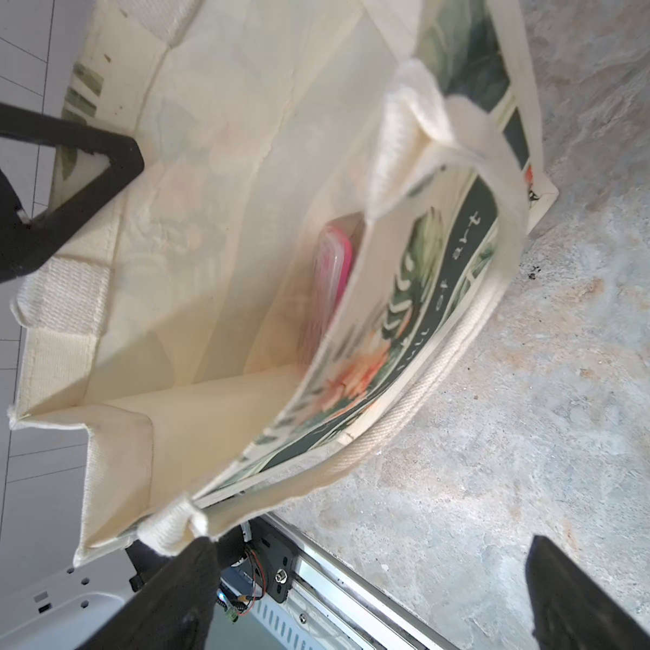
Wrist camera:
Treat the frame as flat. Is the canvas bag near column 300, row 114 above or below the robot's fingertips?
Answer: above
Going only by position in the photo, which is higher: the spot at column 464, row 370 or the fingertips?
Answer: the spot at column 464, row 370
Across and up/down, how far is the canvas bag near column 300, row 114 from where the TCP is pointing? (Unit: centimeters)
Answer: left by 4.9, then up by 10.7
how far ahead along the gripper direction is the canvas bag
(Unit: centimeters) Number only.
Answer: 22.7
